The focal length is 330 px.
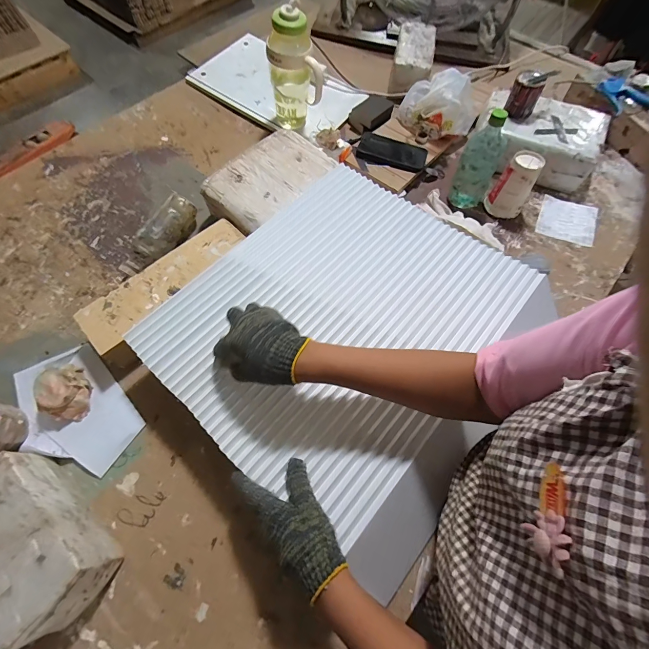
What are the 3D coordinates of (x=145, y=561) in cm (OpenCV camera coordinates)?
(-26.6, 35.1, 49.0)

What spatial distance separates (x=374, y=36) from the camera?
41.28 inches

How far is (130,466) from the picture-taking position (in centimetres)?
55.1

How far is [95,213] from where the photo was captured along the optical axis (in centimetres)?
76.7

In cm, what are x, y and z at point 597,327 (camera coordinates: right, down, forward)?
(22.3, 0.2, 26.9)

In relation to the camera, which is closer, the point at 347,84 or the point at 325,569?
the point at 325,569

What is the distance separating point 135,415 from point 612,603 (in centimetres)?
63.9

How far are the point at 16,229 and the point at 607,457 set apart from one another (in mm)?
1057

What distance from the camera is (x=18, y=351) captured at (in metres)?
0.64

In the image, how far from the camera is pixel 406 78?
92.7 cm

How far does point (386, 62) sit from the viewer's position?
1.05 m

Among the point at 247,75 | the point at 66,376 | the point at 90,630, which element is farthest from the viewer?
the point at 247,75

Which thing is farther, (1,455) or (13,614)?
(1,455)

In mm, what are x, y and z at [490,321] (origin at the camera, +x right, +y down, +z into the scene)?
(276, -6, 549)

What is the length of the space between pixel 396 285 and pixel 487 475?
1.185 ft

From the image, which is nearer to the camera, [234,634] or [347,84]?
[234,634]

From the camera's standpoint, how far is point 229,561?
486mm

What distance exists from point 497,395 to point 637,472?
175 mm

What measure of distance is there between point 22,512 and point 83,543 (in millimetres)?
89

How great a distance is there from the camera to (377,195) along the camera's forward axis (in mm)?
686

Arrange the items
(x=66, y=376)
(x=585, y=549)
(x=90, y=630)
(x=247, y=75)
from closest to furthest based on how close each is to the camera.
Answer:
(x=585, y=549) → (x=90, y=630) → (x=66, y=376) → (x=247, y=75)

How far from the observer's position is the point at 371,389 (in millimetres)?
413

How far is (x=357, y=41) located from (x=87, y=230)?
3.290ft
